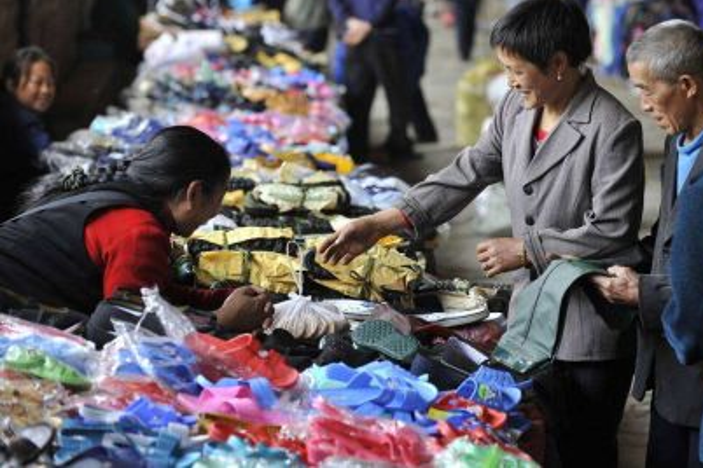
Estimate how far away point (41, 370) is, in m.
6.67
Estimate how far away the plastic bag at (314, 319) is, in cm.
809.7
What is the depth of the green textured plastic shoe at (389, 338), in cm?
769.5
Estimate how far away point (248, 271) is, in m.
9.22
